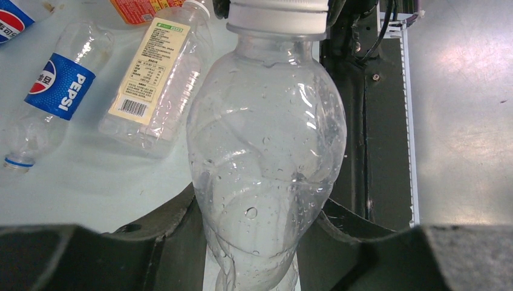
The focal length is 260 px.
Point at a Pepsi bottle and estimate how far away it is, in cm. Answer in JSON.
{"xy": [36, 128], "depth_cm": 34.3}
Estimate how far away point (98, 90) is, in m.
0.397
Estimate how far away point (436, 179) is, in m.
0.354
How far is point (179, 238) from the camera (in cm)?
7.4
